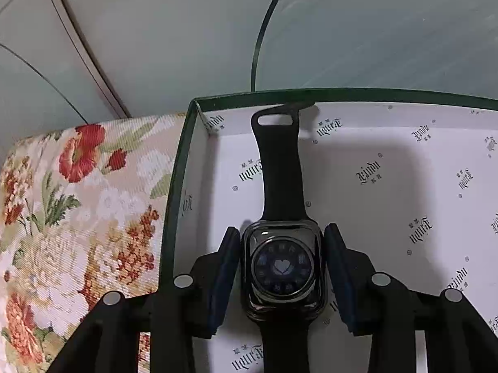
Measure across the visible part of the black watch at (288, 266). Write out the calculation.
Real size ≈ 3.6 cm
Edges: (241, 269), (324, 264)
Apparent size = √((324 - 241)² + (269 - 264)²) = 83 px
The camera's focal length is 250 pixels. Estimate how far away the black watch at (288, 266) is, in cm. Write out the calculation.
Depth = focal length · real size / apparent size = 250 · 3.6 / 83 = 10.8 cm
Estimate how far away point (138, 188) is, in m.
0.151
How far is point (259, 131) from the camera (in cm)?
13.9
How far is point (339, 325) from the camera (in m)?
0.106
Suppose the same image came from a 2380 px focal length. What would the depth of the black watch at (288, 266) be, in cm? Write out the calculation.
Depth = focal length · real size / apparent size = 2380 · 3.6 / 83 = 103.2 cm
